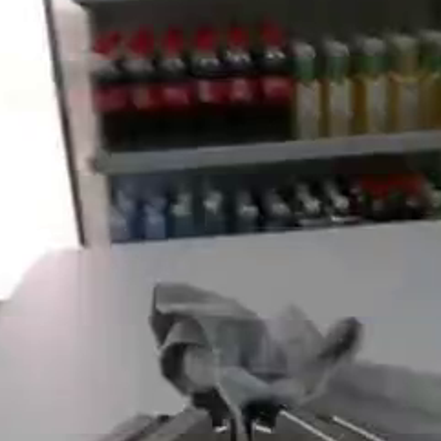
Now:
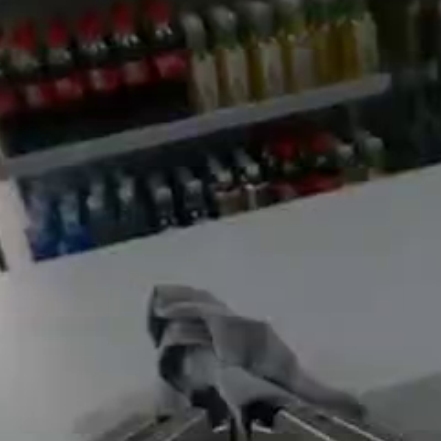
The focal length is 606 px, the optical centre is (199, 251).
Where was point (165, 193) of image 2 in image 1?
[250, 210]
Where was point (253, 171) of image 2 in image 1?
[341, 203]
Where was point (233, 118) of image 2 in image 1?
[330, 148]
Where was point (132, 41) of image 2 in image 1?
[243, 59]
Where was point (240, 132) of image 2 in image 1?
[334, 164]
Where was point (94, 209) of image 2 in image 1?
[179, 216]
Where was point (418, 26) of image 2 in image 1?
out of view
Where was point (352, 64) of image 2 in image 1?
out of view
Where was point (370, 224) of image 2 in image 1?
out of view
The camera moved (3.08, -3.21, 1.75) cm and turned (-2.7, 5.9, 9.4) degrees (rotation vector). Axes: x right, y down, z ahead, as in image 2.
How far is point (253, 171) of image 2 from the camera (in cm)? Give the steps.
Match in image 1: (341, 203)
Lens distortion: small
Corrected for the turn = (341, 203) rotated by (2.7, -5.9, -9.4) degrees = (265, 158)
Disparity in y = 158 - 171 = -13 px
Pixels from centre = 158 - 251 = -93 px
Depth = (focal length * move down - pixels from centre * move ahead) / disparity = (606 * (-3.21) - (-93) * 1.75) / (-13) = (-1945.26 - (-162.75)) / (-13) = -1782.51 / (-13) = 137.1 cm
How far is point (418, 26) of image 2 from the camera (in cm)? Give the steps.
Match in image 1: out of view, so can't triangulate
Depth: about 120.6 cm
